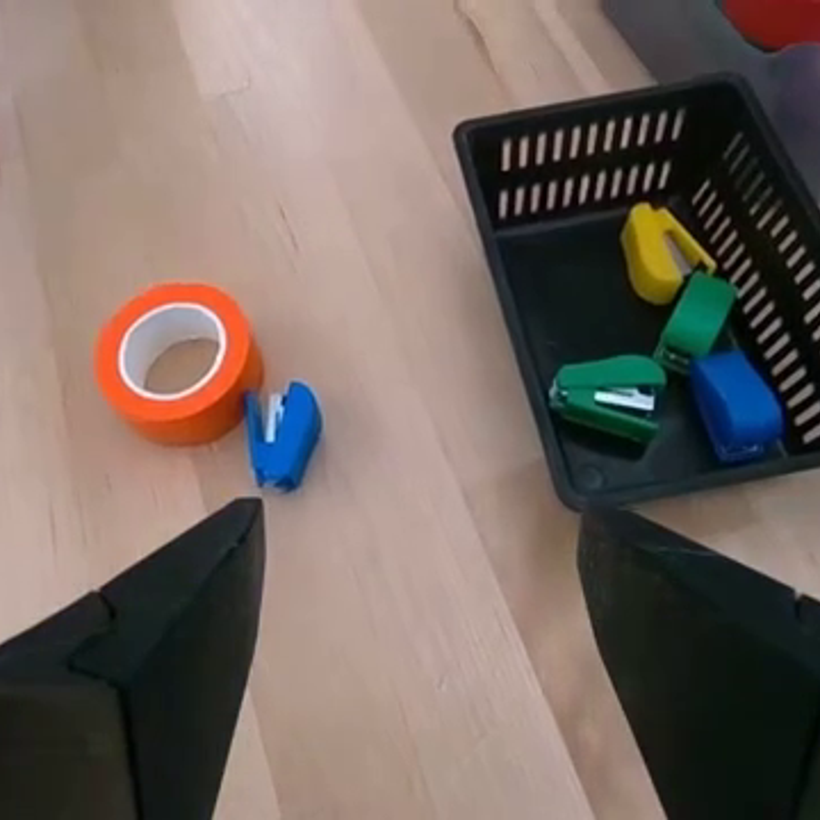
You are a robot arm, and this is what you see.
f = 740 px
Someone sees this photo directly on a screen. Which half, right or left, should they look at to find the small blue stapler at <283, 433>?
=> Left.
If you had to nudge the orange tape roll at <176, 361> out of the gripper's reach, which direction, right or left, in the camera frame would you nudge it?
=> Left.
